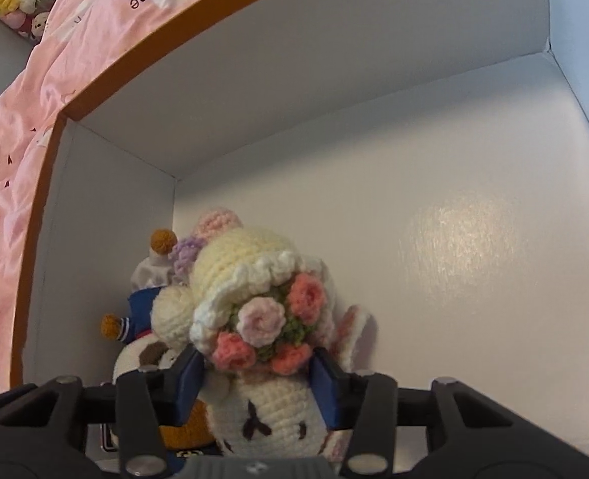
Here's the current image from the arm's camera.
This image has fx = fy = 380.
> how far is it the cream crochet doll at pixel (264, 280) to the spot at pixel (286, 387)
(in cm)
3.7 centimetres
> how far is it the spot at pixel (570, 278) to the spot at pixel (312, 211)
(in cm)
14.9 centimetres
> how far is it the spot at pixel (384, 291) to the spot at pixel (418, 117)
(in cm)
10.3 centimetres
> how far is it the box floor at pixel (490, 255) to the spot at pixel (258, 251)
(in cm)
11.5 centimetres
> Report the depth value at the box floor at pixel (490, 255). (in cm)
16.7 centimetres
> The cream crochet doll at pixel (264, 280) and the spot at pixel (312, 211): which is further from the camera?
The spot at pixel (312, 211)
